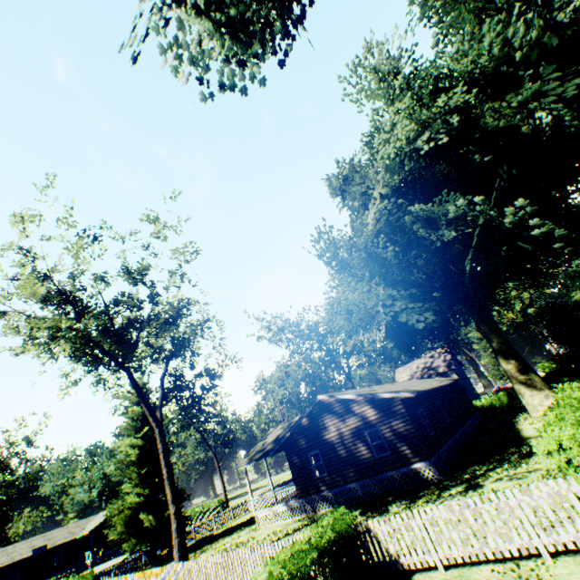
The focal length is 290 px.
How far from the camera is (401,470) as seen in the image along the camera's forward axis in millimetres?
17047

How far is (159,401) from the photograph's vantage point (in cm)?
2078

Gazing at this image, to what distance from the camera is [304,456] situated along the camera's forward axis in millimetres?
21250

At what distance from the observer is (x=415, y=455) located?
55.2 feet

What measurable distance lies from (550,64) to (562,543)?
21133 millimetres

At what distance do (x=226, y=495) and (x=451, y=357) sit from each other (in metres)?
48.9

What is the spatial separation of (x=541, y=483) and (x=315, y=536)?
19.2ft

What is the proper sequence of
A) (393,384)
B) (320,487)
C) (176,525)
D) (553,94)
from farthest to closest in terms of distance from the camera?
(393,384) → (320,487) → (176,525) → (553,94)

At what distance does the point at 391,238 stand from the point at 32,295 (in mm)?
23285

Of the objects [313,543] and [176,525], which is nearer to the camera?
[313,543]

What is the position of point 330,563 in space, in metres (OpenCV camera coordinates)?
(1.06, 7.20, 7.64)

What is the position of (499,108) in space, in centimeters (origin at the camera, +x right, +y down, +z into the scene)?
(1241, -1075, 1716)

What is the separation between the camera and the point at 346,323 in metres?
24.8

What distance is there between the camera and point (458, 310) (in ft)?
64.6

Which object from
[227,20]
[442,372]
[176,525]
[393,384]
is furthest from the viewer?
[442,372]

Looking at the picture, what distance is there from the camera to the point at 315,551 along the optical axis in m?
7.57

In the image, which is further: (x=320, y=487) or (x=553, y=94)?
(x=320, y=487)

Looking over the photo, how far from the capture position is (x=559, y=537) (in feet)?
21.3

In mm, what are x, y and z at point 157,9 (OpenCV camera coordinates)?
(-2847, -6015, 6219)

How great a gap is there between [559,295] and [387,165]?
85771 millimetres

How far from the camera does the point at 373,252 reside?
1798cm

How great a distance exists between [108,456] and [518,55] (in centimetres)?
9301

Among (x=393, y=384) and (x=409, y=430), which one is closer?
(x=409, y=430)
